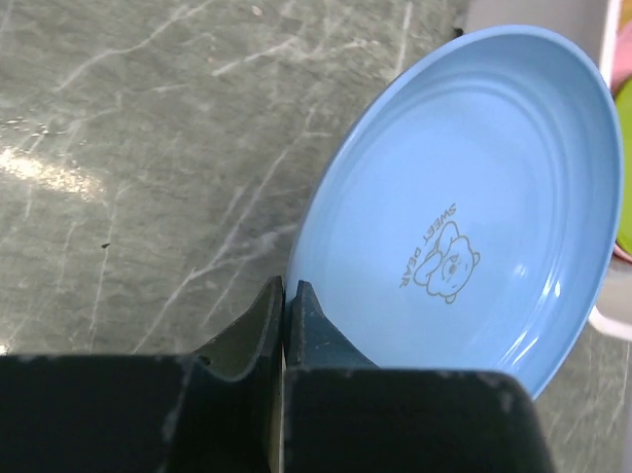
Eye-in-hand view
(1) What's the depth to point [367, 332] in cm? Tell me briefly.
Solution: Maybe 17.6 cm.
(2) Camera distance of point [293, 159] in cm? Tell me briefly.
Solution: Looks like 33.2 cm.
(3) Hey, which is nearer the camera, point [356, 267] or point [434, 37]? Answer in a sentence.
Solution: Point [356, 267] sits closer.
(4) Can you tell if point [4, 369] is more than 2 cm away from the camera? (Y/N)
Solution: Y
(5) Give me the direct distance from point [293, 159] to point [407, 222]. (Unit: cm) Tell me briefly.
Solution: roughly 17.8 cm
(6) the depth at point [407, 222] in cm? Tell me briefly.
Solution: Maybe 17.3 cm.
